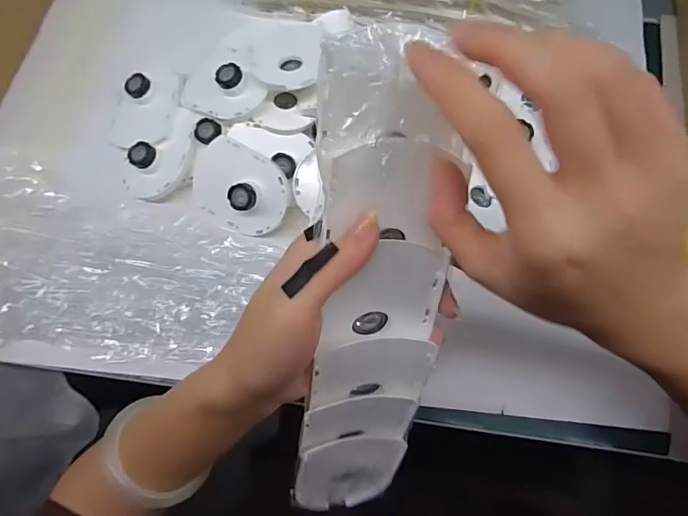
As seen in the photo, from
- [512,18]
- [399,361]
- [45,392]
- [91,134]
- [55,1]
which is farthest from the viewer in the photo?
[45,392]

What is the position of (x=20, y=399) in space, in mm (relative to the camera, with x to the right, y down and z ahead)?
(-348, 153, 541)

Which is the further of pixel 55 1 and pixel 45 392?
pixel 45 392

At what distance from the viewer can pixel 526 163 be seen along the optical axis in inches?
5.12

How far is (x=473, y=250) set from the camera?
0.17 m

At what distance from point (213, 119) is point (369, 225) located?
0.23 meters

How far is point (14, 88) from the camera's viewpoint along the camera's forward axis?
0.41m

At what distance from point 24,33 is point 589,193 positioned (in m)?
0.48

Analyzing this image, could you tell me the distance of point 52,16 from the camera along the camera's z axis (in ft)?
1.42

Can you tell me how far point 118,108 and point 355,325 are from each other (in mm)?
296

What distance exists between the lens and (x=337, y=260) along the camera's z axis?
175 millimetres

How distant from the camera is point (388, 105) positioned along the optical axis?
170mm

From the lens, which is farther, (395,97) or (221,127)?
(221,127)

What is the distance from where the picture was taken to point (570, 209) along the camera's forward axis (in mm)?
130

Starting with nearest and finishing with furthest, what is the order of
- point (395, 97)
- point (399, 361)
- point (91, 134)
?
point (395, 97) < point (399, 361) < point (91, 134)

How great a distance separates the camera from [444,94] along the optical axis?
13.5 cm

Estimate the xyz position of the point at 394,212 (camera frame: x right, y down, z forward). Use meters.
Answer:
(0.022, -0.020, 0.196)

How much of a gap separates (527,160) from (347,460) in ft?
0.70

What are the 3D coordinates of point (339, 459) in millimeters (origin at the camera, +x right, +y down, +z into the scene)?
(-1, 117, 273)

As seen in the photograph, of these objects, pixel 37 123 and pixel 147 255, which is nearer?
pixel 147 255

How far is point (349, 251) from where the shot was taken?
17.4cm

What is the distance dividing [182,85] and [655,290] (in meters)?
0.35

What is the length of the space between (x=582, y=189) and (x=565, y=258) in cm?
2.1
